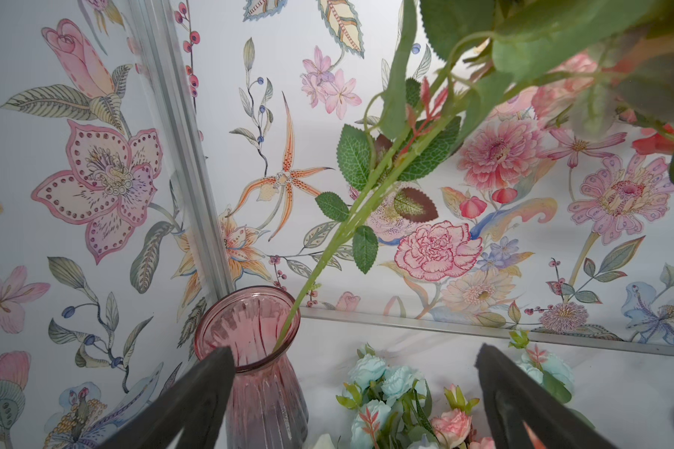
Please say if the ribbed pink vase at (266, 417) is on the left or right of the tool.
Left, no doubt.

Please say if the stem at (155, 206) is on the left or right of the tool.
Left, no doubt.

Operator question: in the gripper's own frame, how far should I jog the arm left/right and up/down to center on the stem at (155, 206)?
The sideways and vertical offset from the gripper's axis to the stem at (155, 206) is 30.7 centimetres left and 7.0 centimetres down.

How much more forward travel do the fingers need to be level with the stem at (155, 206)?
I'd say 29.1 centimetres.

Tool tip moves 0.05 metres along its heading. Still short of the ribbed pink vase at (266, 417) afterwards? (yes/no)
Yes

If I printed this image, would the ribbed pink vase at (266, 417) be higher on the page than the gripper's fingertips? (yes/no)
No.

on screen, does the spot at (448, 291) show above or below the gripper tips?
In the camera image, the spot at (448, 291) is above the gripper tips.

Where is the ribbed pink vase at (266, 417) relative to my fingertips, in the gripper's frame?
Move the gripper 10.2 centimetres left, 22.9 centimetres down and 9.8 centimetres forward.

